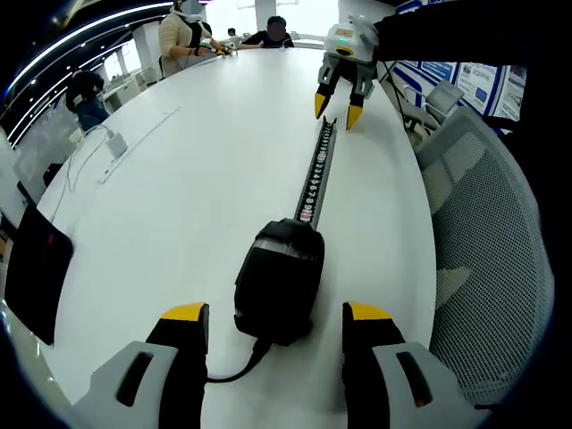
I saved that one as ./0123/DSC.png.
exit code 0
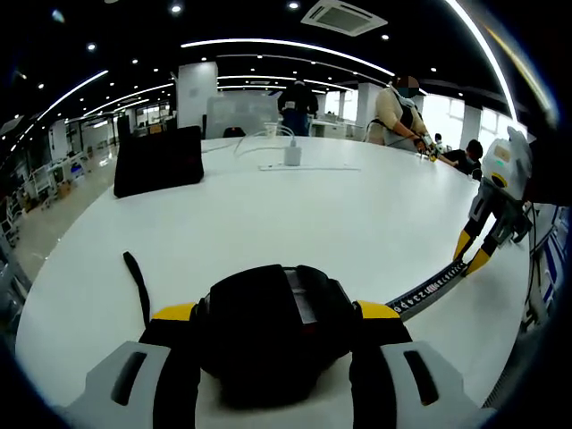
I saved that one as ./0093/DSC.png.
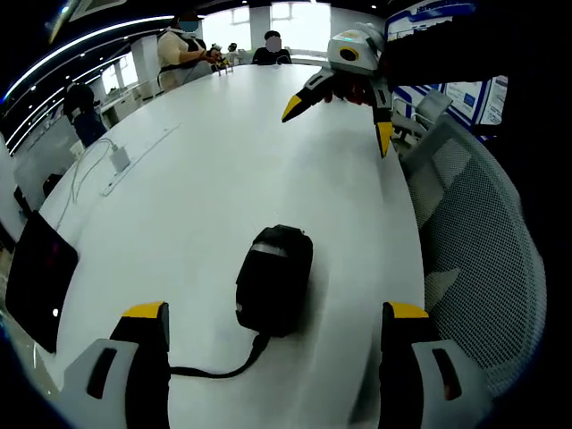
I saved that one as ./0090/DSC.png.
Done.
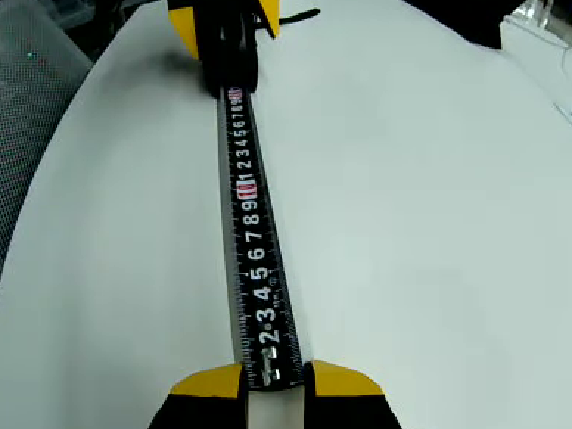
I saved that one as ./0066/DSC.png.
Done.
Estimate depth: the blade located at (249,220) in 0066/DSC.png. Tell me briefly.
About 159 mm.

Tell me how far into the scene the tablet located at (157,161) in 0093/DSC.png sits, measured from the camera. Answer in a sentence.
It's about 348 mm away.

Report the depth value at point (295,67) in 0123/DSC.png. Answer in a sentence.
That's 615 mm.

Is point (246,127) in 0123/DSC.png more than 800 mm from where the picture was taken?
no

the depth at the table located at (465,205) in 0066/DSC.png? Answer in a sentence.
That's 175 mm.

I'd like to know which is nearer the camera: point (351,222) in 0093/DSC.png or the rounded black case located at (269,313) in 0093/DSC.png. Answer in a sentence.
The rounded black case located at (269,313) in 0093/DSC.png is the nearer one.

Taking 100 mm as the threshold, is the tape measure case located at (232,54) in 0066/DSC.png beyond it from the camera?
yes

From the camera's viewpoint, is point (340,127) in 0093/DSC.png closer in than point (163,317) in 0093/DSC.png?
no

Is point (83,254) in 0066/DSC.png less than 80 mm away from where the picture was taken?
no

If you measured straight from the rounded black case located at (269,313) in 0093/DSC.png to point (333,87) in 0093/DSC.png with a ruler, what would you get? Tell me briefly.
Close to 7074 mm.

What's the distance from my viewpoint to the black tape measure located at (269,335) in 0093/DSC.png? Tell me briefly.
Roughly 63 mm.

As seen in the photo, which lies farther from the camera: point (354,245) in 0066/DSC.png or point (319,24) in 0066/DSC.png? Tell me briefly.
Farther: point (319,24) in 0066/DSC.png

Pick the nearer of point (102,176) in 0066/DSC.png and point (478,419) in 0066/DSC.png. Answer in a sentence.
That would be point (478,419) in 0066/DSC.png.

